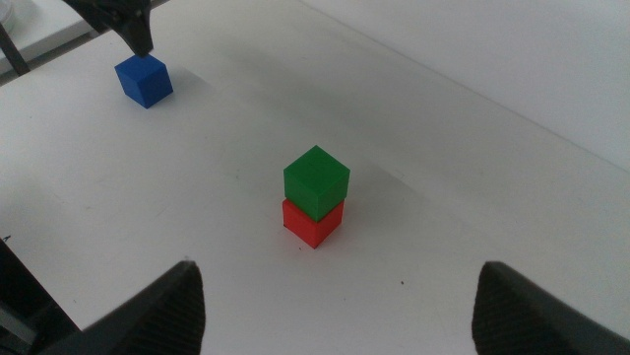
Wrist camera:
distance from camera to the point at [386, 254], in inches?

20.3 inches

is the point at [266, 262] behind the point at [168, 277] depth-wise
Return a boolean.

true

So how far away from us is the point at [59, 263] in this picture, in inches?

19.3 inches

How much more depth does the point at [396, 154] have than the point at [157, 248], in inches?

4.3 inches

